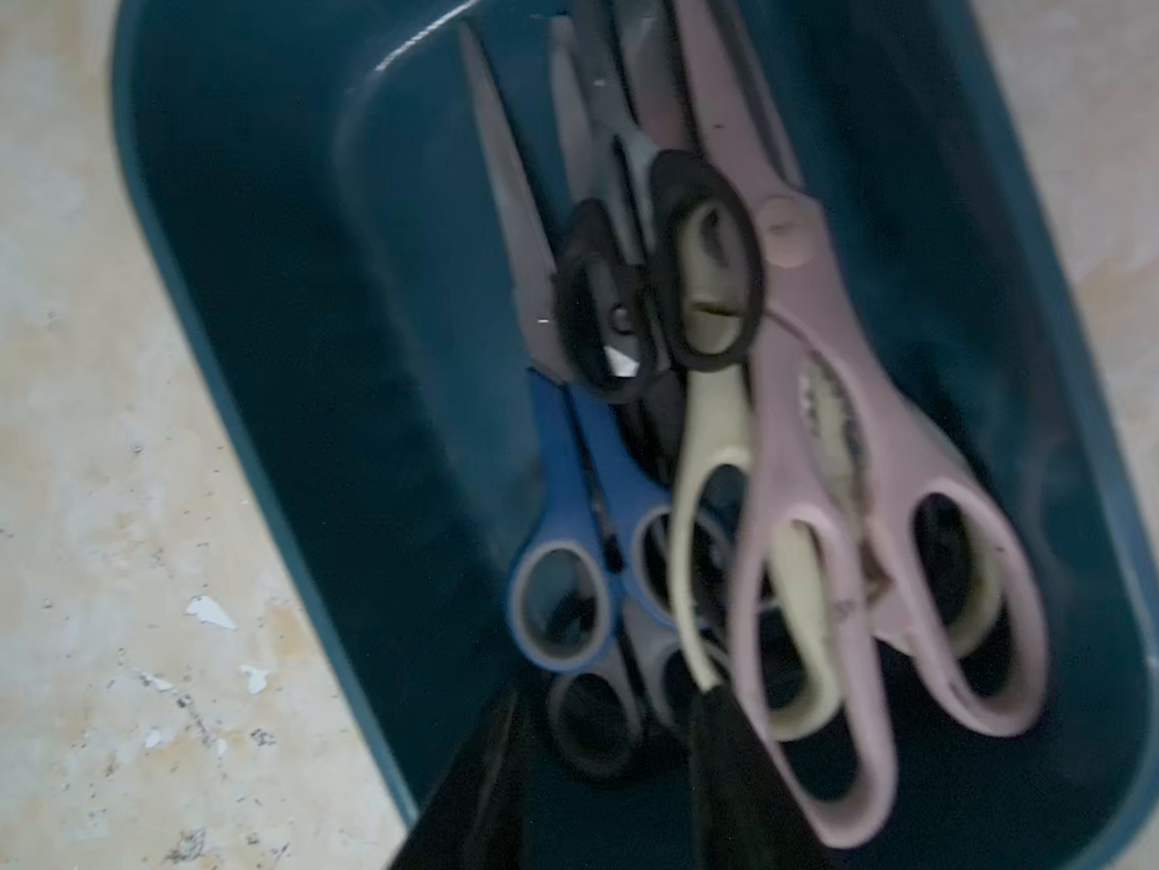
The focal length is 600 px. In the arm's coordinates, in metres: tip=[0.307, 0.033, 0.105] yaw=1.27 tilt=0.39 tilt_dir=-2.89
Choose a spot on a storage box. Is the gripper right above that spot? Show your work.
Storage box: pixel (153, 227)
Spot straight below the gripper: (629, 547)
Error right in the image ≈ -0.101 m
Error up in the image ≈ 0.076 m
Image right, in the arm's axes = (cos(yaw), sin(yaw)) = (cos(1.27), sin(1.27)) = (0.296, 0.955)
Image up, in the arm's axes = (-sin(yaw), cos(yaw)) = (-0.955, 0.296)
Move = error right · image right + error up · image up = -0.101 · (0.296, 0.955) + 0.076 · (-0.955, 0.296) = (-0.102, -0.074) m
Target = tip + move = (0.307, 0.033) + (-0.102, -0.074) = (0.205, -0.041) m
Distance to move = √((-0.102)² + (-0.074)²) = 0.126 m
Lined up (within 0.02 m)? 0.126 ≥ 0.02, so no
